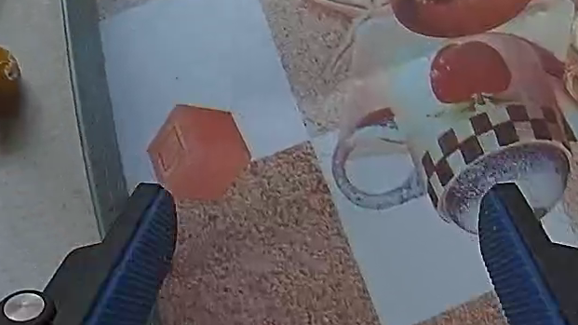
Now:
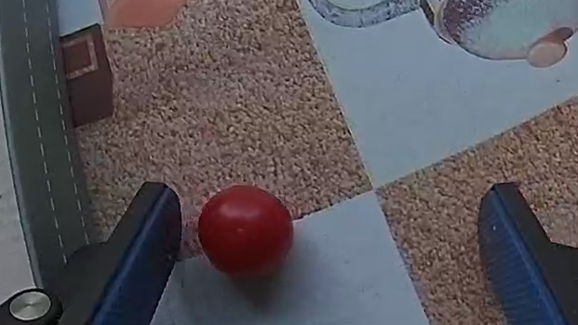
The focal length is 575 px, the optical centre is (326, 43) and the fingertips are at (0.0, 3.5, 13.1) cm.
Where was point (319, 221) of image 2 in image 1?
out of view
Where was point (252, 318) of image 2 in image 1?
out of view
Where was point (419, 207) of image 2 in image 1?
out of view
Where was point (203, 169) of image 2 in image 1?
[251, 317]
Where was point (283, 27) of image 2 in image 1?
[316, 207]
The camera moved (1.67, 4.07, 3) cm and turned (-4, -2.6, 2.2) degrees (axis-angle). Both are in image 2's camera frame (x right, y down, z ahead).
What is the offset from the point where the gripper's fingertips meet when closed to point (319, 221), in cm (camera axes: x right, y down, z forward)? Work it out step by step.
In image 1: out of view, so can't triangulate
Depth by eye ≈ 12.4 cm
Right of the camera = (x - centre x) · depth / focal length = (319 - 326) · 12.4 / 575 = -0.2 cm
Down from the camera = (y - centre y) · depth / focal length = (221 - 43) · 12.4 / 575 = 3.8 cm
From the fingertips = (right, down, depth) - fingertips = (-0.2, 3.8, 12.4) - (0.0, 3.5, 13.1) = (-0.2, 0.3, -0.7) cm
If I closed now, would that point be between the fingertips? yes
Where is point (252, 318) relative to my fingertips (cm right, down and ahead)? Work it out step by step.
In image 1: out of view, so can't triangulate
Depth by eye ≈ 11.7 cm
Right of the camera ≈ -1.7 cm
Down from the camera ≈ 6.1 cm
From the fingertips = (right, down, depth) - fingertips = (-1.7, 6.1, 11.7) - (0.0, 3.5, 13.1) = (-1.7, 2.6, -1.4) cm
If I closed now, would that point be between the fingertips? no
